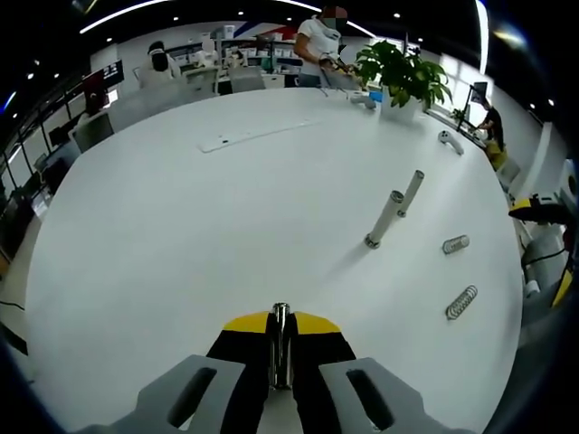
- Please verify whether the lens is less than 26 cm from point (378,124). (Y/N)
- N
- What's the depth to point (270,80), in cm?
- 244.0 cm
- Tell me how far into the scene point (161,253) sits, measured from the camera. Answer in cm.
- 15.3 cm
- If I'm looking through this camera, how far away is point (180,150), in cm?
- 29.9 cm
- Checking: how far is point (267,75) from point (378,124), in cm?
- 292.9 cm
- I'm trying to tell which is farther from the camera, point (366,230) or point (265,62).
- Point (265,62)
